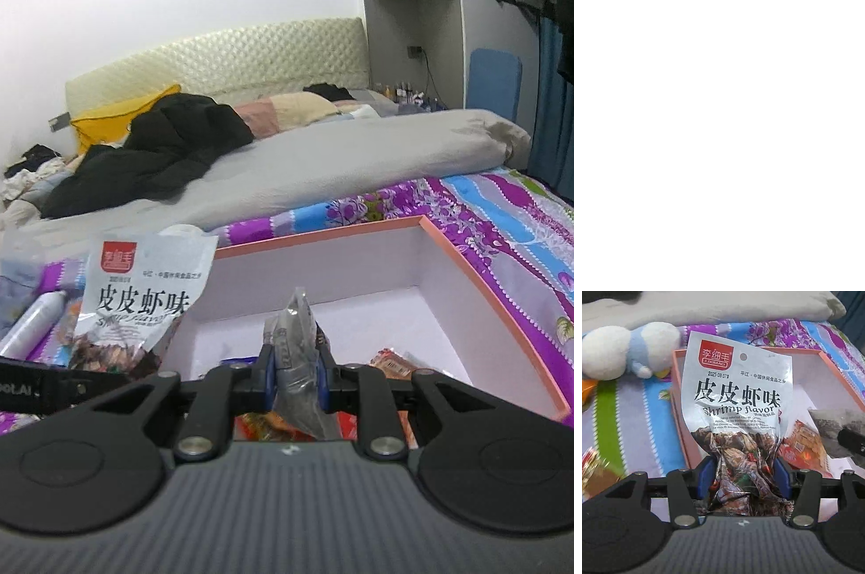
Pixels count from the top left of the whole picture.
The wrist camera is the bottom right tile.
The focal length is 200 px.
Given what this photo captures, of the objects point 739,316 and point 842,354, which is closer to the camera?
point 739,316

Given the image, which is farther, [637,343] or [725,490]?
[637,343]

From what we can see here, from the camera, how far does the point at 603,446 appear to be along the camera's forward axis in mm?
304

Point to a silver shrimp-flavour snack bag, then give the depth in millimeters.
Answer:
[737,396], 166 millimeters

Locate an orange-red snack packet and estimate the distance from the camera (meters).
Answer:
[803,446], 0.352 meters

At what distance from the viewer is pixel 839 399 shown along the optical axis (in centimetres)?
38.2

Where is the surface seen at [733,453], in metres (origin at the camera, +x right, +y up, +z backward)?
(0.008, -0.016, -0.147)

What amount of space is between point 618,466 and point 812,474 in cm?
29.8

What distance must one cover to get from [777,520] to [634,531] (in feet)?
0.158

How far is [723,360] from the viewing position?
165 millimetres

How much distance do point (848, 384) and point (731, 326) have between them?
32.2 cm

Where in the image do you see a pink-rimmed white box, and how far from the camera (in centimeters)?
[839, 374], 36.2 centimeters

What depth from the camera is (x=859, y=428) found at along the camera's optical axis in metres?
0.165

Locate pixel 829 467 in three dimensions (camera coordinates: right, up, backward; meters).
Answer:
(0.210, -0.073, -0.359)

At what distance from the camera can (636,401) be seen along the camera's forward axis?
0.362 meters

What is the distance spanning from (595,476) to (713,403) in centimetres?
25.4

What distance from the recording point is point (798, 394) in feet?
1.520

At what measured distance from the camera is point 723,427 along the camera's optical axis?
0.514 feet

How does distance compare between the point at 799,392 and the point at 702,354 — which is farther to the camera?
the point at 799,392

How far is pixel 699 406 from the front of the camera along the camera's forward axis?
161 millimetres
